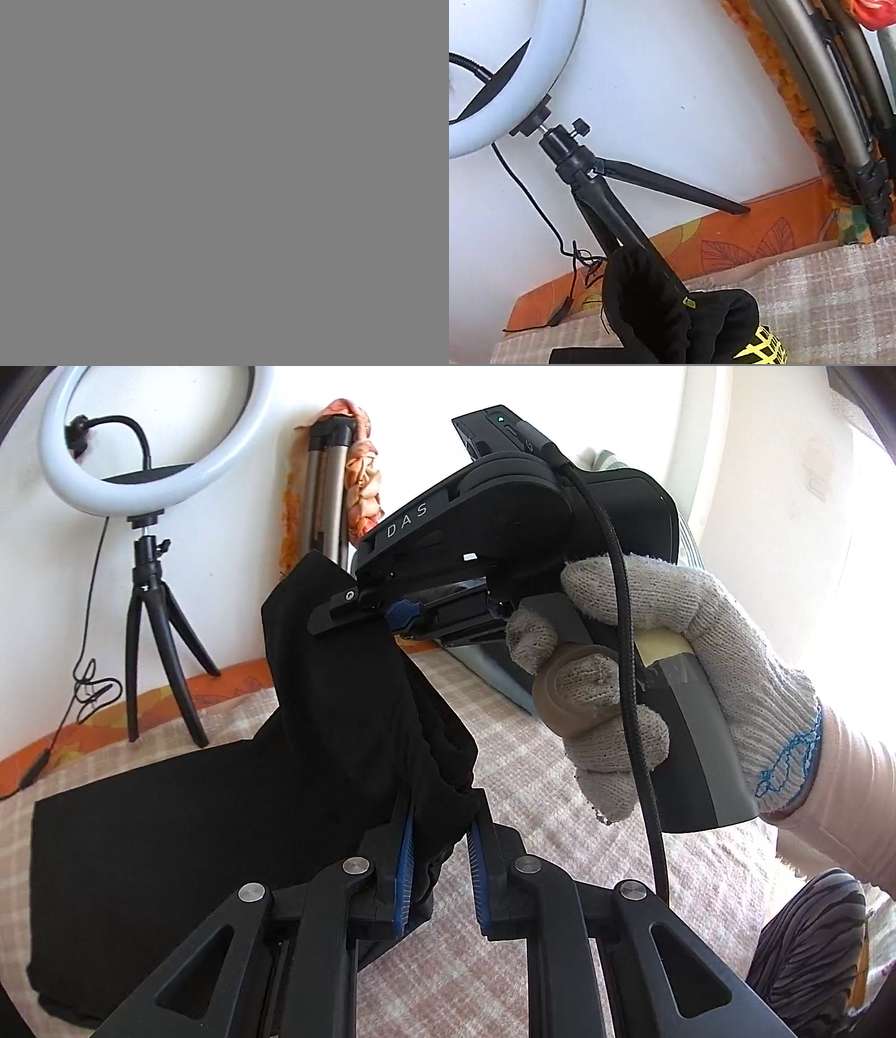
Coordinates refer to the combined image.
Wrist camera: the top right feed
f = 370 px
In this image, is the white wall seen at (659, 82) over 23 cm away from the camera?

Yes.

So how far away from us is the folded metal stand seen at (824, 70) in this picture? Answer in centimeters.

18.8 cm.

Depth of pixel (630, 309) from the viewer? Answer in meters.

0.104 m.

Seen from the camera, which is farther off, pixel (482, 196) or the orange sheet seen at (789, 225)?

Pixel (482, 196).

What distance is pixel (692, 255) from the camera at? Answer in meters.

0.382 m.

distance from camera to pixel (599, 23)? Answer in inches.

10.4 in.

